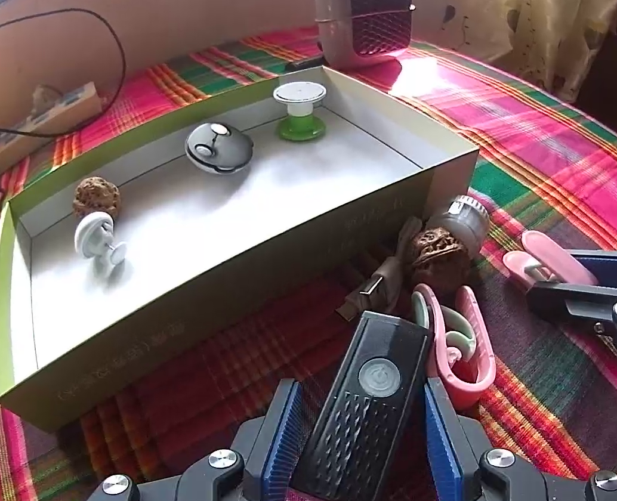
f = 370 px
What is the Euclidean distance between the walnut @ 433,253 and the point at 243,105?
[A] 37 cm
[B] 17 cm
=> [B] 17 cm
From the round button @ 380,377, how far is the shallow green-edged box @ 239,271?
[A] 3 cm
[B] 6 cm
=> [B] 6 cm
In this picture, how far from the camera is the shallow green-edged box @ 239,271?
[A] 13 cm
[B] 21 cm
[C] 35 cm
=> [A] 13 cm
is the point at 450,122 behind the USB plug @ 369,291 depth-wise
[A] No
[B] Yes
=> [B] Yes
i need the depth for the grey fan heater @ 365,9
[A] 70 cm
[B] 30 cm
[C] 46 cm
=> [B] 30 cm
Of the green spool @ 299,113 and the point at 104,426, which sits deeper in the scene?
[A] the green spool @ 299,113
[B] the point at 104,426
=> [A] the green spool @ 299,113
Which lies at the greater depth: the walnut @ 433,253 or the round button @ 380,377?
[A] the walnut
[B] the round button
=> [A] the walnut
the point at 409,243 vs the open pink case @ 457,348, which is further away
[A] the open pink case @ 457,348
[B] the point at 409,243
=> [B] the point at 409,243
